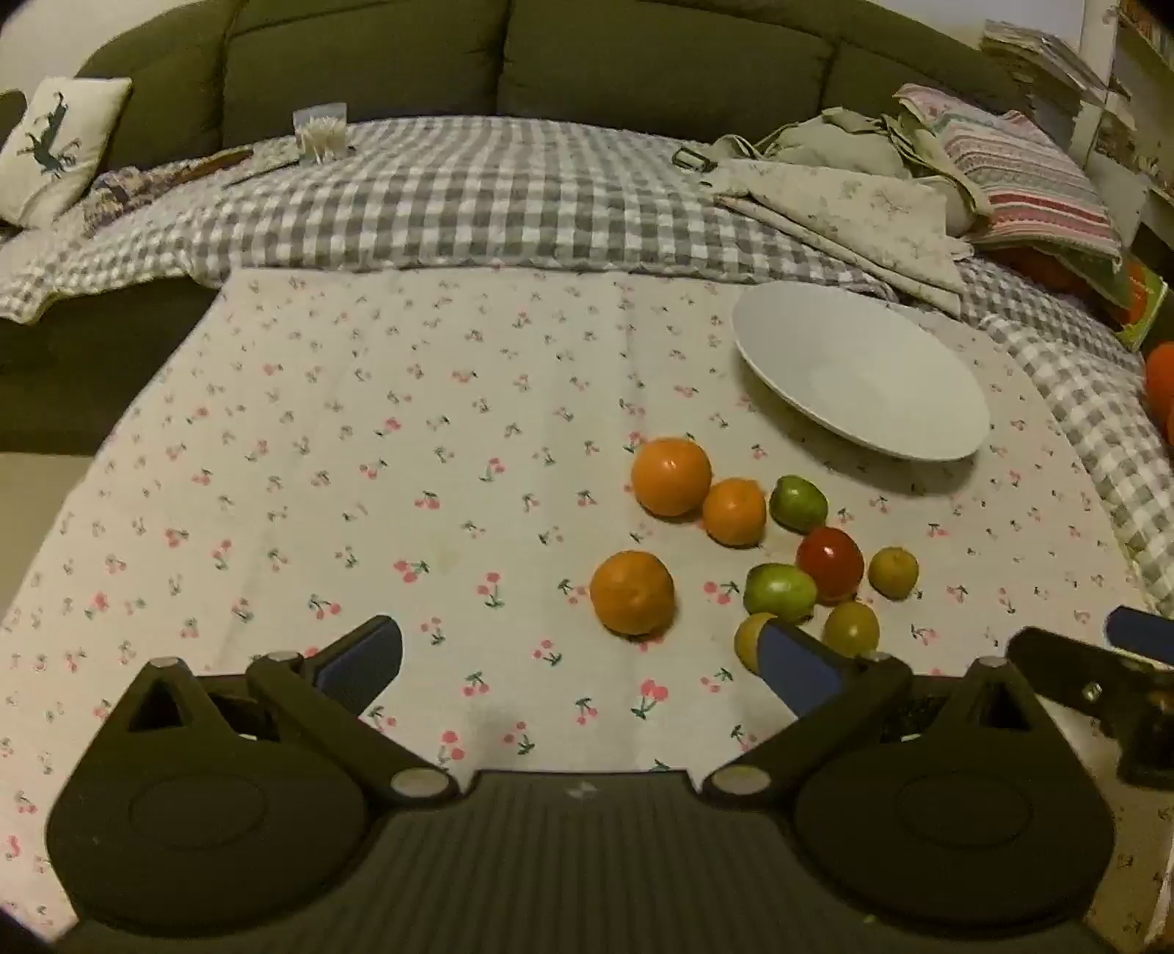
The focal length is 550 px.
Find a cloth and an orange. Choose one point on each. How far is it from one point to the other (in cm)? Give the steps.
Cloth: pixel (417, 448), depth ≈ 26.0 cm
Orange: pixel (670, 468), depth ≈ 25.7 cm
Gap in the image plane ≈ 12.3 cm
Depth gap = 26.0 - 25.7 = 0.3 cm
Straight-line distance = sqrt(gap in the image plane^2 + depth gap^2) = sqrt(12.3^2 + 0.3^2) = 12.3 cm
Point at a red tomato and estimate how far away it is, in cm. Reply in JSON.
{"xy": [829, 555], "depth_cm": 24.1}
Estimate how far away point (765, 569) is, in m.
0.23
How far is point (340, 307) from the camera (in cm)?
31.9
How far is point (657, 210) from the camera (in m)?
0.46
